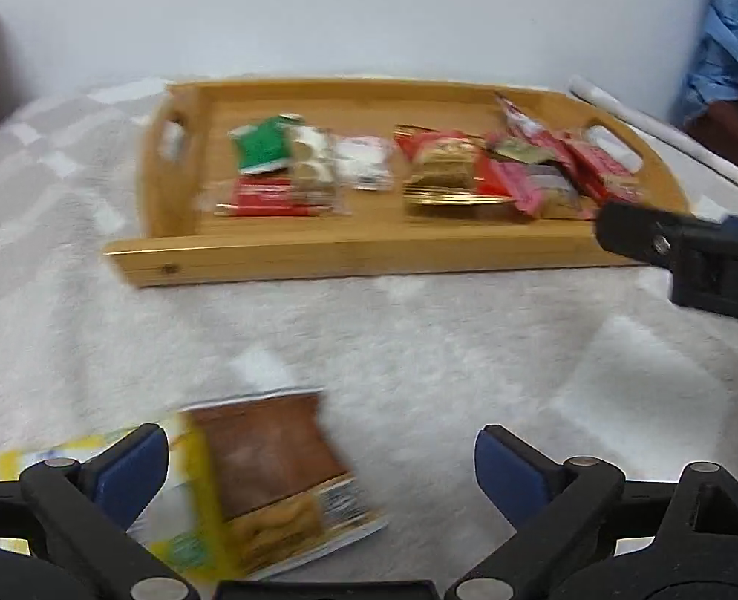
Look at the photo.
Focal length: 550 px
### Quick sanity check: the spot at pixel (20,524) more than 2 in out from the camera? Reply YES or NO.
YES

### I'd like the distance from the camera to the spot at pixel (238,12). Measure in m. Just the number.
0.573

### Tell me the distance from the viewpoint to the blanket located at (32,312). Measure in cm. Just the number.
25.6

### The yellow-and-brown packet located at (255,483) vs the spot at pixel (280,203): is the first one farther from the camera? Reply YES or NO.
NO

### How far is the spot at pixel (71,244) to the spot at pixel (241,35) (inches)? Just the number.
16.2

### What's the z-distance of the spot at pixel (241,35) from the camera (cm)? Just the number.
59.2

